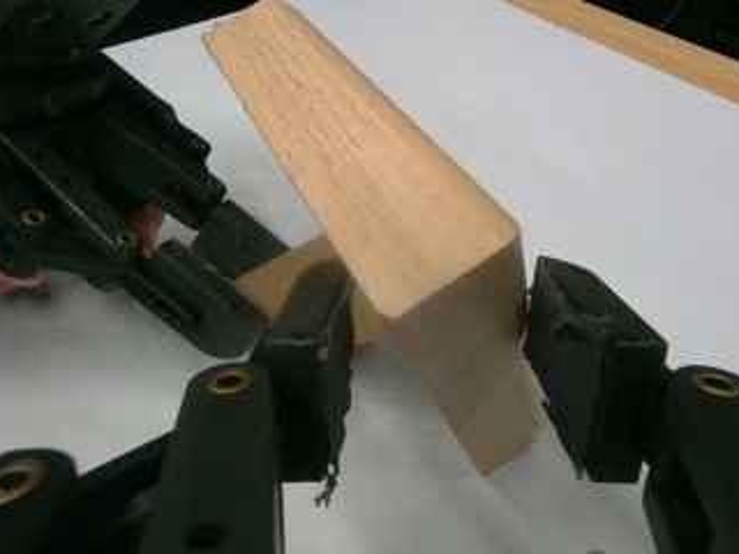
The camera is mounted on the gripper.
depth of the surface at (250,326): 16.1cm
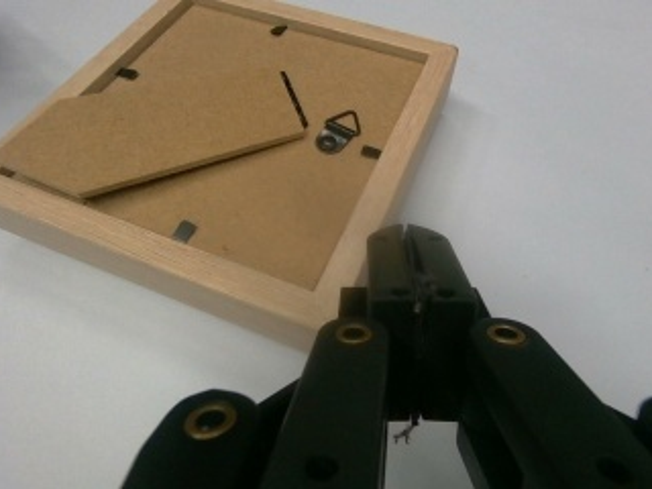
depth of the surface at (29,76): 20.8cm
